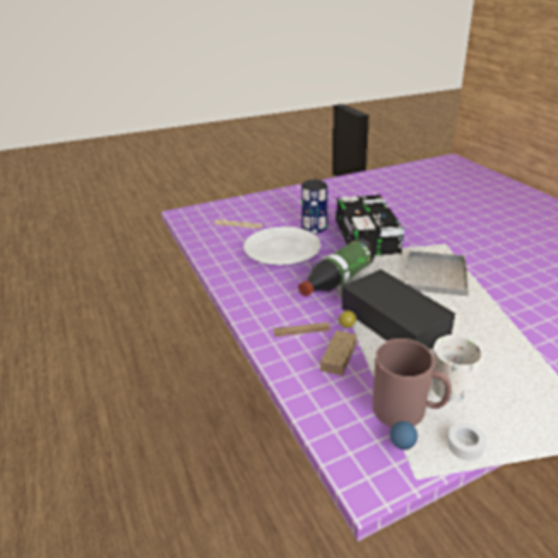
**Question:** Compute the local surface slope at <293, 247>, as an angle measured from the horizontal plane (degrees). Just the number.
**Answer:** 1

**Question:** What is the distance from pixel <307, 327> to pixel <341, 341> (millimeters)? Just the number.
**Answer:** 85

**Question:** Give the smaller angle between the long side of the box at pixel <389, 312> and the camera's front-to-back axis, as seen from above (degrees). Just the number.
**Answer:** 33

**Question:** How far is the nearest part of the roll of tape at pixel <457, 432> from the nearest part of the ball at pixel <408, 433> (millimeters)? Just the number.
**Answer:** 44

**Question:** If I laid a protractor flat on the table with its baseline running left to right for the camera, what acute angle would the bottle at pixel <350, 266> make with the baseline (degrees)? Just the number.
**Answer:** 46

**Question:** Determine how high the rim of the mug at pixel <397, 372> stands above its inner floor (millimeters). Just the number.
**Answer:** 97

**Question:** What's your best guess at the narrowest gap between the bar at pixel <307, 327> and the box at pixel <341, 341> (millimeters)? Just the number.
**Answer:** 27

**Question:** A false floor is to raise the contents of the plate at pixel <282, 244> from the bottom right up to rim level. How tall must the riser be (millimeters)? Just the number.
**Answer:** 15

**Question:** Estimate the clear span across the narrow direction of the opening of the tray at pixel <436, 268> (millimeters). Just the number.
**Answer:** 121

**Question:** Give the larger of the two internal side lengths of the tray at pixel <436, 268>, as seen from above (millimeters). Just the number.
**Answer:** 138

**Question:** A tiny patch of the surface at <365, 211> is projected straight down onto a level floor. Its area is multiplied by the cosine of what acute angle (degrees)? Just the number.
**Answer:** 0

